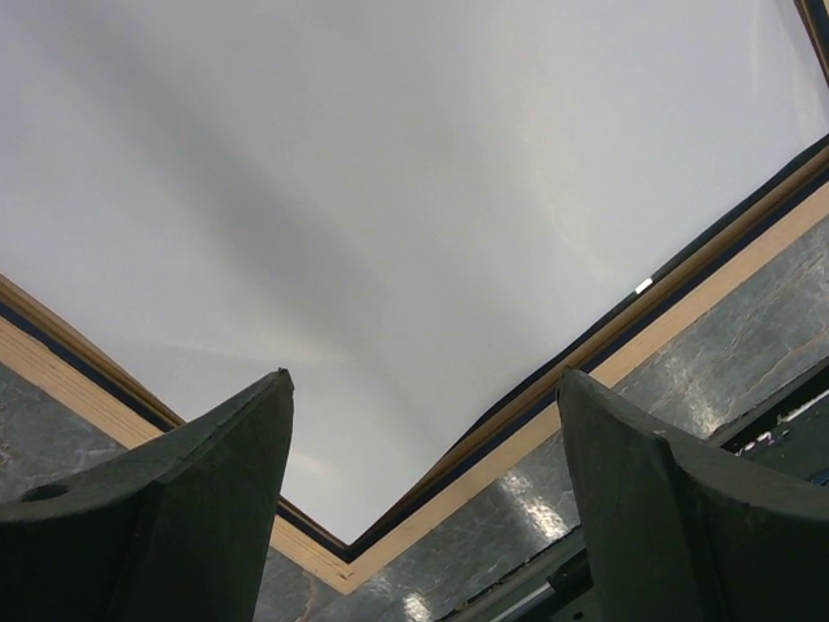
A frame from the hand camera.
<question>The white sheet located at <350, 191> on the left side of the tool?
a: Yes
b: No</question>
<answer>a</answer>
<question>How much farther forward along the approach axis is the white sheet located at <350, 191> than the fingertips?
a: 0.045 m
b: 0.098 m
c: 0.213 m
d: 0.460 m</question>
<answer>b</answer>
